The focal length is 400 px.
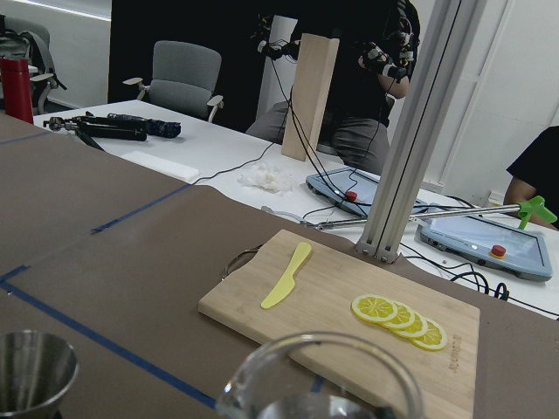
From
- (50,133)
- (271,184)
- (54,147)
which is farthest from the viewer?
(271,184)

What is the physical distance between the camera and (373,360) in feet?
1.532

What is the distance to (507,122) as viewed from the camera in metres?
2.244

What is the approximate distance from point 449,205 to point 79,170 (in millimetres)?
1008

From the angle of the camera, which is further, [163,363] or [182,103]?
[182,103]

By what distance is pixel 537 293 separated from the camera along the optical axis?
34.66 inches

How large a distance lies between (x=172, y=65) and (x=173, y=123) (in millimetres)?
1424

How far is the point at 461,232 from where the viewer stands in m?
1.019

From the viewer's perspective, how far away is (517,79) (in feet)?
7.056

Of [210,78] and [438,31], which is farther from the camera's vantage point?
[210,78]

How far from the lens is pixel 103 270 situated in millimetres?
554

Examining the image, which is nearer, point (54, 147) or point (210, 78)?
point (54, 147)

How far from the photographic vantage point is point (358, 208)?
3.408 ft

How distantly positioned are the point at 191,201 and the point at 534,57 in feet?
6.986

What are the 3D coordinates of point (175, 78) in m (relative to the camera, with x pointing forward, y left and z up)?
(2.617, 0.677, 0.843)

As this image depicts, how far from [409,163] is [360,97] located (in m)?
1.100

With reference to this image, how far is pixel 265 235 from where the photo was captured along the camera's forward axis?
0.704 metres

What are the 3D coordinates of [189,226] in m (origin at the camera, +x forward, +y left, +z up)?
(0.688, 0.156, -0.031)

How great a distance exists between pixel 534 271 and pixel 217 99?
202.5 centimetres

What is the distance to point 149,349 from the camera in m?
0.448

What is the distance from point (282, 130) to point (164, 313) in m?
1.157

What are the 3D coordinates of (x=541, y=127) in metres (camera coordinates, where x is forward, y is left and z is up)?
(2.183, -1.417, 0.440)

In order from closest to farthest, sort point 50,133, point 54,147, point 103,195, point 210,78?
1. point 103,195
2. point 54,147
3. point 50,133
4. point 210,78
